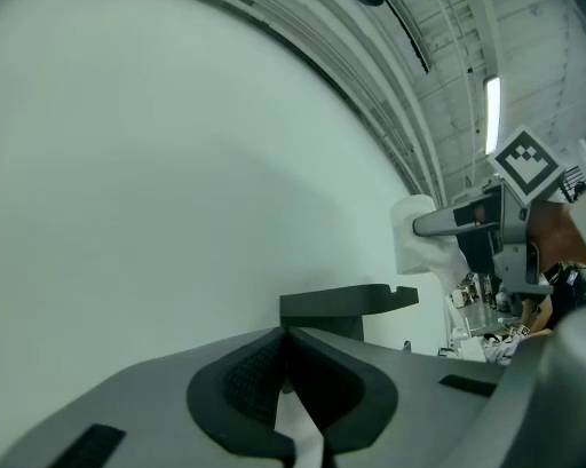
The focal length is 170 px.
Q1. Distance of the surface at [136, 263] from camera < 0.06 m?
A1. No

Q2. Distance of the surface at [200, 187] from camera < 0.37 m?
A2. Yes

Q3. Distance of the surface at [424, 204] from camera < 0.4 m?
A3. Yes

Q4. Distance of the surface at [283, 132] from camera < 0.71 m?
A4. Yes

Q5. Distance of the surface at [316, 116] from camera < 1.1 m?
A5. Yes

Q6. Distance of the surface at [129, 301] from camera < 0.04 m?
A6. No

